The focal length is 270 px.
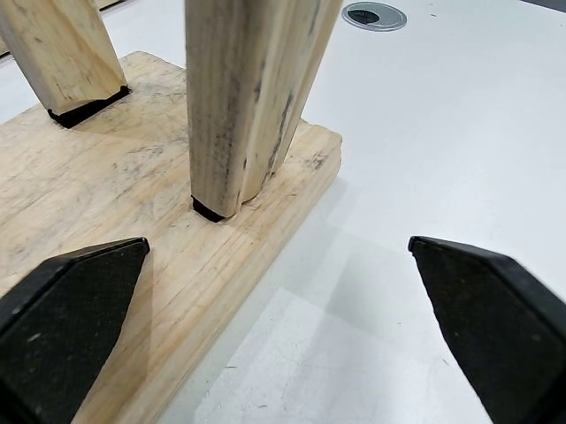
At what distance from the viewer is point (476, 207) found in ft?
0.455

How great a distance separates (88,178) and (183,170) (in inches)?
1.48

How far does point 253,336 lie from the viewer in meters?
0.104

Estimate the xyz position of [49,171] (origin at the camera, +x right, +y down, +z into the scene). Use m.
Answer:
(-0.096, -0.023, 0.111)

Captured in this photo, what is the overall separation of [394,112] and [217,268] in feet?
0.510

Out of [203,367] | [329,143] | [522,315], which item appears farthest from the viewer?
[329,143]

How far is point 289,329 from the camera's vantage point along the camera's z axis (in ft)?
0.346

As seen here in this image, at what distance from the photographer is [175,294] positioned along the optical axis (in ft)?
0.287

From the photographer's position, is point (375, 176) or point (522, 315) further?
point (375, 176)

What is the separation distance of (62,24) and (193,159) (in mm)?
90

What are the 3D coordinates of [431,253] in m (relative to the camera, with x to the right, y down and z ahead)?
(0.046, 0.008, 0.083)

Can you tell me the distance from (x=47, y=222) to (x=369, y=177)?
0.146m

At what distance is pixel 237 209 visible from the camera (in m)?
0.100

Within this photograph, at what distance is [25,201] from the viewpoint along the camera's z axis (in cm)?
10.3

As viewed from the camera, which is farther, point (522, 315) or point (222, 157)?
point (222, 157)

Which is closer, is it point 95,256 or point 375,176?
point 95,256

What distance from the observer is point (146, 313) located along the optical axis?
0.278 feet

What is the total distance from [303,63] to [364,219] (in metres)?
0.085

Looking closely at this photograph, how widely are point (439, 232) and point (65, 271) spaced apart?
14.4cm

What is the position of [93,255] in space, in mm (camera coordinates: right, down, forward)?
(-48, 7, 69)

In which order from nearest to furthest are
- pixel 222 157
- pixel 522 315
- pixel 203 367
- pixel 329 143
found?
pixel 522 315 < pixel 222 157 < pixel 203 367 < pixel 329 143

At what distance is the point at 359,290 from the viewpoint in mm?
115

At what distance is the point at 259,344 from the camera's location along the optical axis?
0.102m
